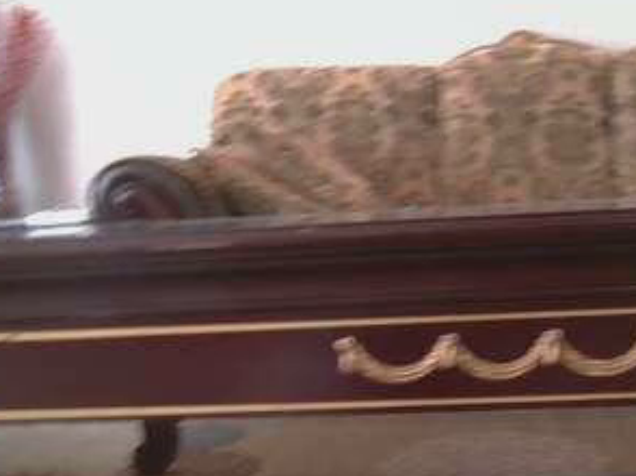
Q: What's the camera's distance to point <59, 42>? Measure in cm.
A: 327.3 cm
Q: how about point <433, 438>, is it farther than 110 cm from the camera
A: yes
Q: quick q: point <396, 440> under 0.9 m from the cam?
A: no
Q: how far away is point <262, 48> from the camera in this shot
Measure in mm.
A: 3126 mm
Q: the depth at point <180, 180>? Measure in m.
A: 2.257 m
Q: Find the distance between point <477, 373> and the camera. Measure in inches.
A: 35.4 in
